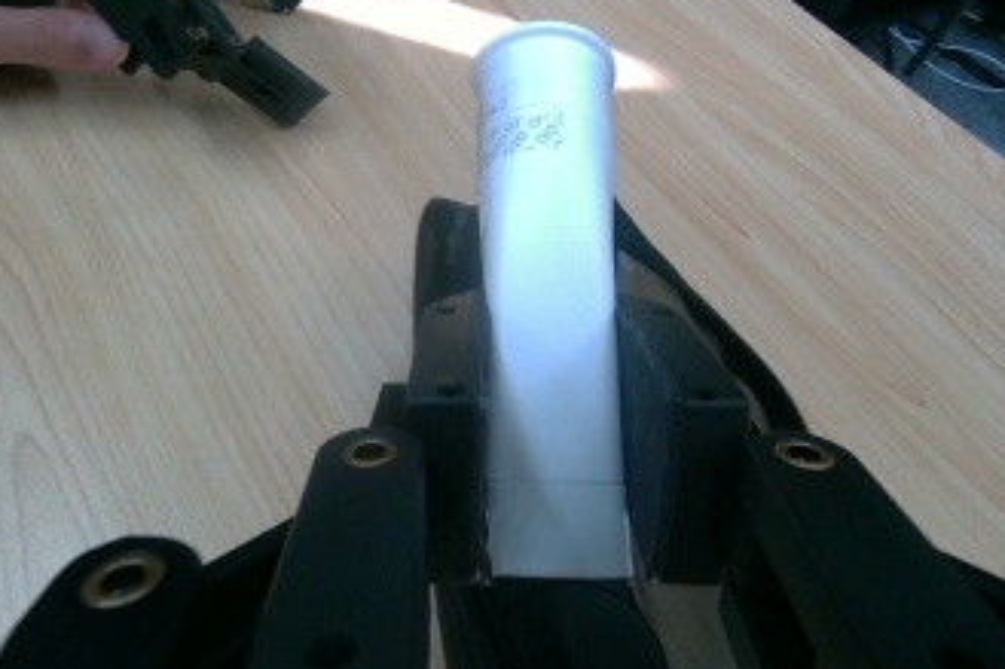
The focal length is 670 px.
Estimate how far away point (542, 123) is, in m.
0.12
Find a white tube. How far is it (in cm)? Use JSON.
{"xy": [542, 68], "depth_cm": 12.3}
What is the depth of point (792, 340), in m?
0.27
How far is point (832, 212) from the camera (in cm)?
31.7
